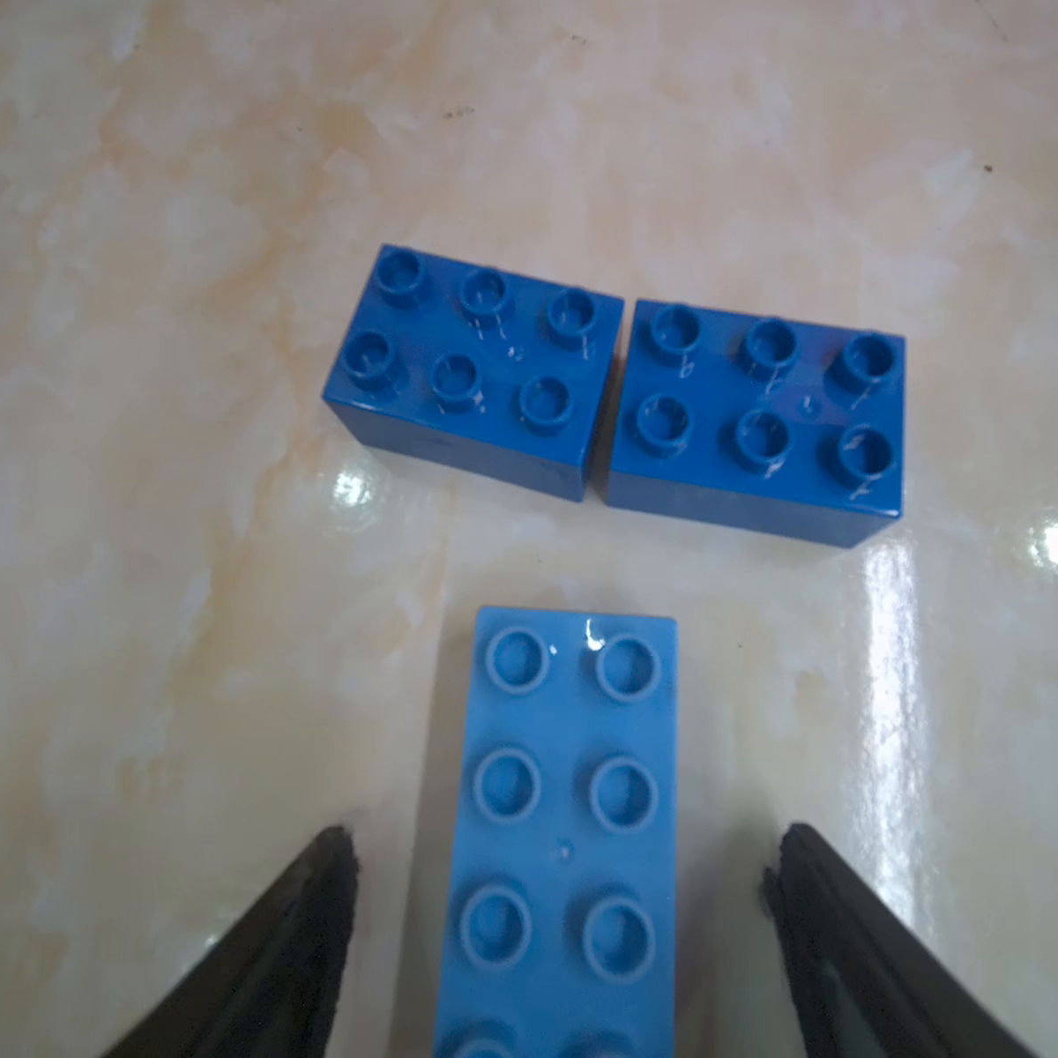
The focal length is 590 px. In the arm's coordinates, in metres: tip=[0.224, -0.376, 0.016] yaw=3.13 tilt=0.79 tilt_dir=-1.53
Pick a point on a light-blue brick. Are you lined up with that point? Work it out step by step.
Light-blue brick: at (565, 826)
Spot straight below the gripper: (572, 853)
Gap right in the image ≈ 0.000 m
Gap up in the image ≈ 0.006 m
Image right, in the arm's axes = (cos(yaw), sin(yaw)) = (cos(3.13), sin(3.13)) = (-1.000, 0.012)
Image up, in the arm's axes = (-sin(yaw), cos(yaw)) = (-0.012, -1.000)
Move = gap right * image right + gap up * image up = 0.000 * (-1.000, 0.012) + 0.006 * (-0.012, -1.000) = (0.000, -0.006) m
New position = tip + move = (0.224, -0.376) + (0.000, -0.006) = (0.224, -0.382) m
Distance to move = sqrt(0.000^2 + (-0.006)^2) = 0.006 m
Lined up (within 0.02 m)? 0.006 < 0.02, so yes
